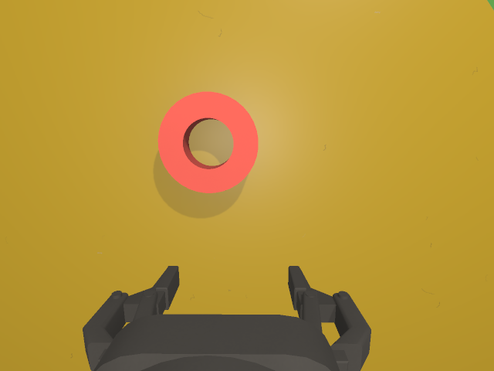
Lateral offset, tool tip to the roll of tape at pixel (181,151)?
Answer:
left 34 mm
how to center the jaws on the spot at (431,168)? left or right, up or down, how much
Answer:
right 137 mm, up 54 mm
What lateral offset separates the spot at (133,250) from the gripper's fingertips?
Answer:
left 77 mm
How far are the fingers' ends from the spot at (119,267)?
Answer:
103 mm
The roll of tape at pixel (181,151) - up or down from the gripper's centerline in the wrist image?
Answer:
up
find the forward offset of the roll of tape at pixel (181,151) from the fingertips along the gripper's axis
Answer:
32 mm
